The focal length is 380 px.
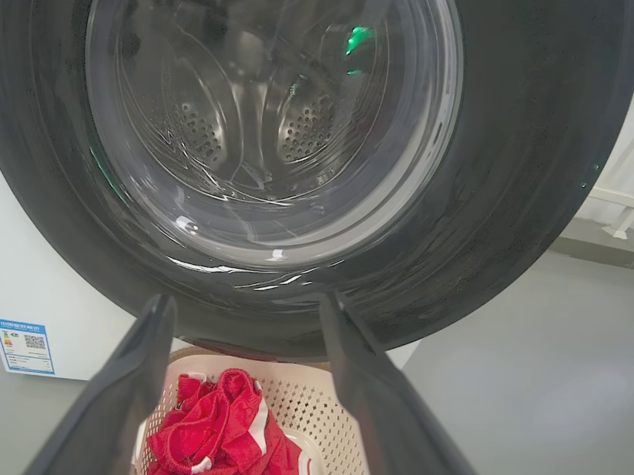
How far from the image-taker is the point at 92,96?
0.311 meters

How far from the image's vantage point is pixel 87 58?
0.294 m

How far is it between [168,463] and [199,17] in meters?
0.449

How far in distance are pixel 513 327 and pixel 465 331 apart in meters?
0.151

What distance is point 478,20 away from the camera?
0.304m

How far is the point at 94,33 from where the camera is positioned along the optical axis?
288 mm

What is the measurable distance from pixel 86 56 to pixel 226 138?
0.151 m

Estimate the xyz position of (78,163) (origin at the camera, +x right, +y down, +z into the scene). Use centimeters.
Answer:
(-21.9, -6.9, 31.5)

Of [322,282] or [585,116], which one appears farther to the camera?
[322,282]

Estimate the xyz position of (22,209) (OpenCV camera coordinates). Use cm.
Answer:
(-30.7, -3.0, 34.3)

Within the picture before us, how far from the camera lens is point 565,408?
0.808 metres

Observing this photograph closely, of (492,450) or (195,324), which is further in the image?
(492,450)

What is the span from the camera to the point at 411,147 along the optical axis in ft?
1.235

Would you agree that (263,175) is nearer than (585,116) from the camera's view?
No

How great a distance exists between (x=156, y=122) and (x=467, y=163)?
29.3 cm

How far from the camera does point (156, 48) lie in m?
0.326

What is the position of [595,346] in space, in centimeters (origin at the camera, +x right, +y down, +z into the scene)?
(67.7, 26.7, 101.8)

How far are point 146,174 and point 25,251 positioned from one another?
0.172m

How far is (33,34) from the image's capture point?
0.257m

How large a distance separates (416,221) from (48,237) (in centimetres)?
36.4

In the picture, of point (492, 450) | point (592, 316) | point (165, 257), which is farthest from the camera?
point (592, 316)

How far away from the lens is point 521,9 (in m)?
0.288

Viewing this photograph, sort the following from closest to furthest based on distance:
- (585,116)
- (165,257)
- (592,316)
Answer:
(585,116)
(165,257)
(592,316)
